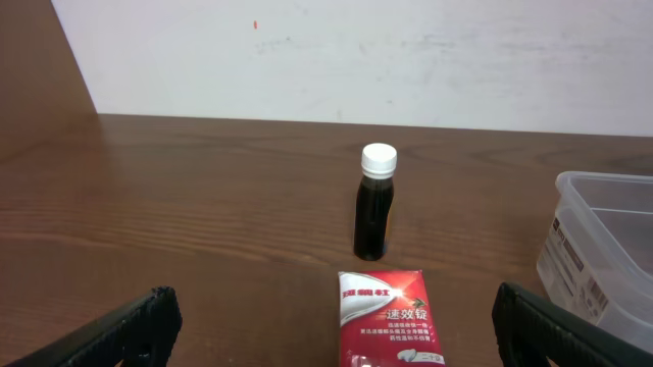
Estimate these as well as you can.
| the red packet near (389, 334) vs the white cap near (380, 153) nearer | the red packet |
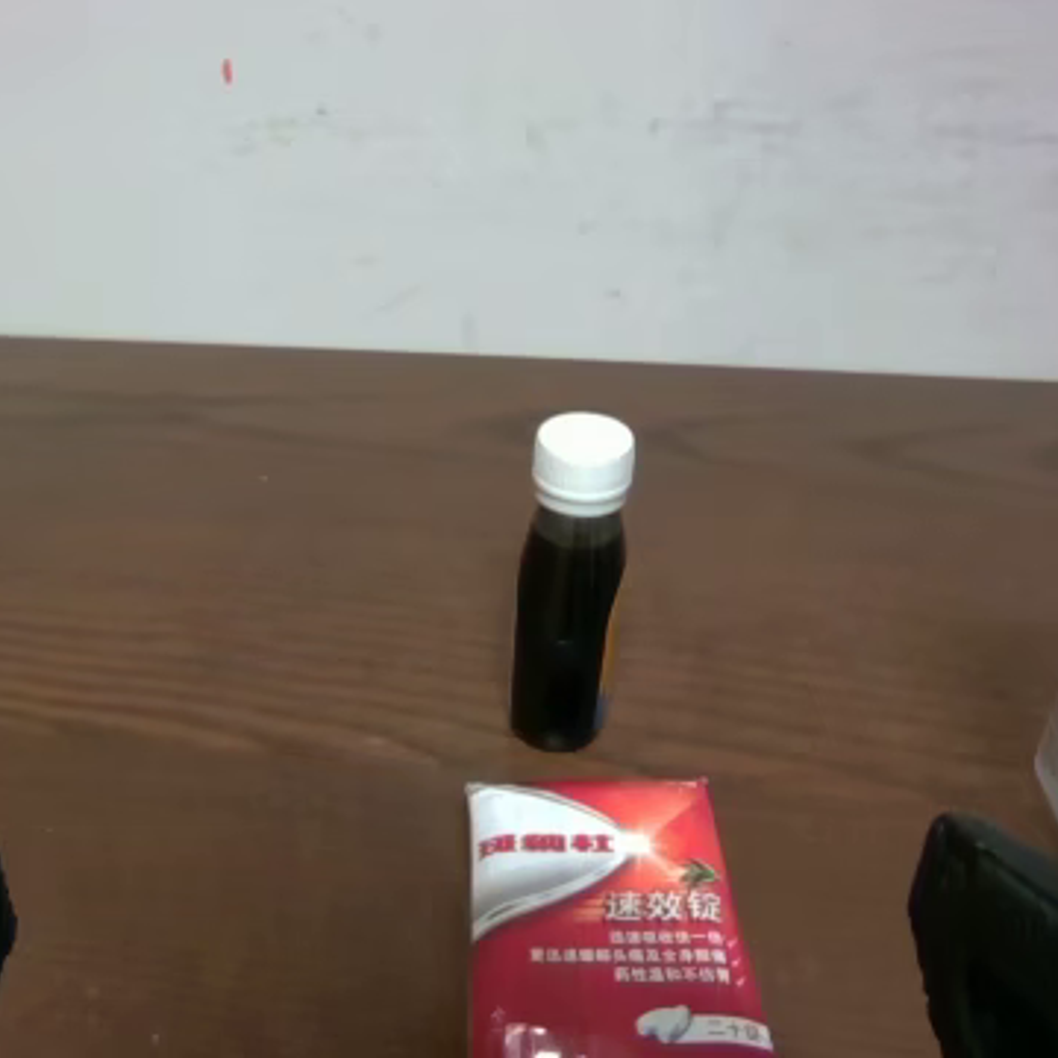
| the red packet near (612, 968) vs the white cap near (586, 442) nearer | the red packet |
